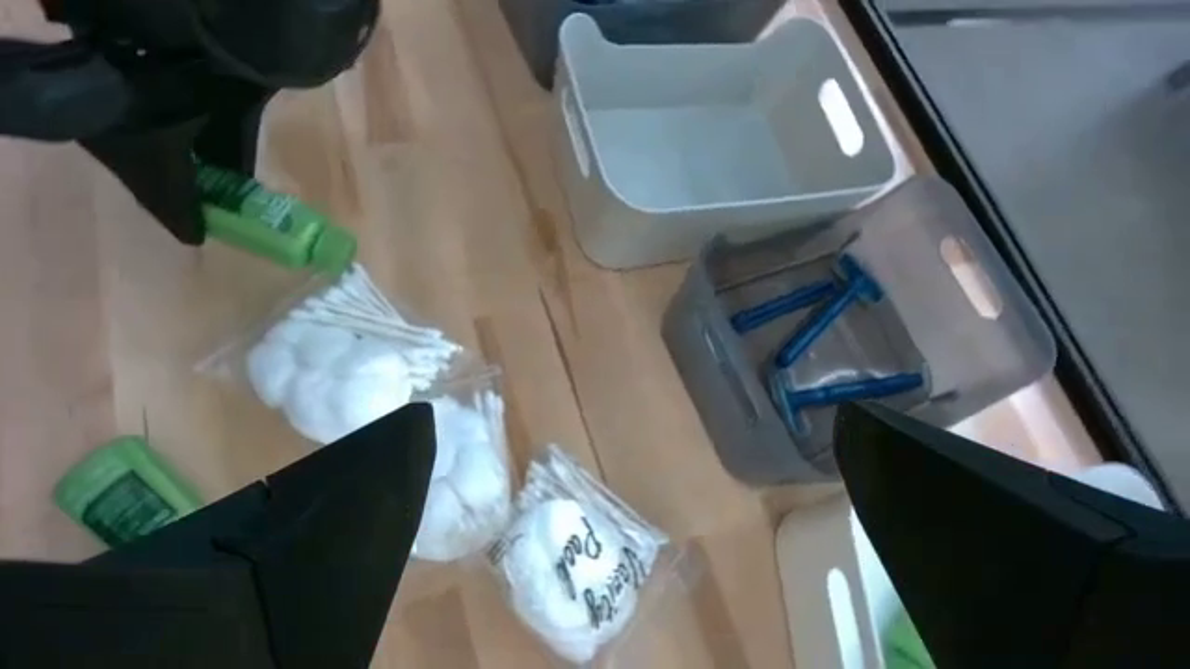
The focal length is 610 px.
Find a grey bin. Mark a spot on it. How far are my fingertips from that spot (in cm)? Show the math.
Where the fingertips would meet: pixel (650, 435), depth ≈ 10.9 cm
Grey bin: pixel (977, 342), depth ≈ 38.4 cm
Ahead = object depth - fingertip depth = 38.4 - 10.9 = 27.5 cm
Right of the fingertips ≈ 23.6 cm
Down from the fingertips ≈ -1.2 cm
Distance = √(ahead² + right² + down²) = √(27.5² + 23.6² + (-1.2)²) = 36.3 cm
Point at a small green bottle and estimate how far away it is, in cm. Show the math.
Pixel: (257, 220)
Edge pixels: (257, 254), (284, 193)
Size in the image = √((284 - 257)² + (254 - 193)²) = 67 px
Real size ≈ 3.3 cm
Depth = focal length × real size / size in the image = 610 × 3.3 / 67 = 30.0 cm
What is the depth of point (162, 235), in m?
0.324
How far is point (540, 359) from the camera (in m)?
0.352
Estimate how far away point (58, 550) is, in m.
0.262
